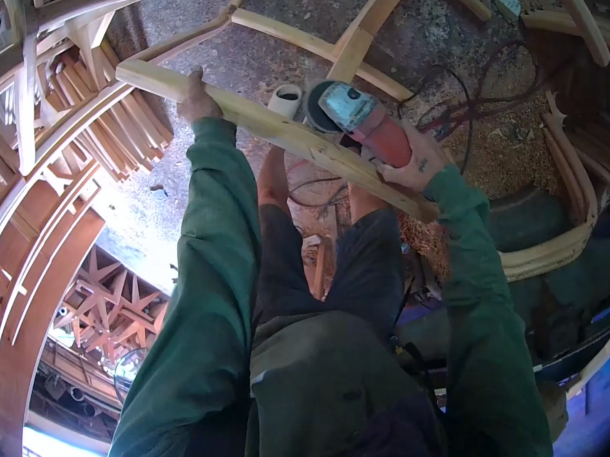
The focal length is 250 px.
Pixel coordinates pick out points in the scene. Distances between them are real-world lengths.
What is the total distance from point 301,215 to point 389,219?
771 millimetres

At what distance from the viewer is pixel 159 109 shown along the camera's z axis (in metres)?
0.845

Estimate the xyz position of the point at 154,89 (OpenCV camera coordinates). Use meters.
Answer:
(-0.258, -0.239, 0.327)

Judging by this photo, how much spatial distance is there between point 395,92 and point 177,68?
0.823m

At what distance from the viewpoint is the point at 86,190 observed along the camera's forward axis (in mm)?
1431

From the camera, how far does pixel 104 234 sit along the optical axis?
184.4cm

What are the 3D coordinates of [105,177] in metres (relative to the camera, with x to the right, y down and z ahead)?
(-1.369, -0.337, 1.295)

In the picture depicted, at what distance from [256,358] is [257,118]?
0.413 meters

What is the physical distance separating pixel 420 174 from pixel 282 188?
1.471ft

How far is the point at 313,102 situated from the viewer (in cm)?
37.7

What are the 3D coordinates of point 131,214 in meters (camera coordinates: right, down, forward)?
(-1.285, -0.087, 1.545)

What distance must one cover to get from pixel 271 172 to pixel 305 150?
36.1 cm

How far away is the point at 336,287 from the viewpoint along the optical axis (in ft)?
1.869

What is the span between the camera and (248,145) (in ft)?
3.318

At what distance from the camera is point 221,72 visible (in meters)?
0.767

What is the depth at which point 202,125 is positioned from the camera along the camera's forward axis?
33.7 cm

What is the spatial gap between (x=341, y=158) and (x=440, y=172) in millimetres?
167

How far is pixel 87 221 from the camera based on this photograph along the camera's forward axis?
168.2 centimetres
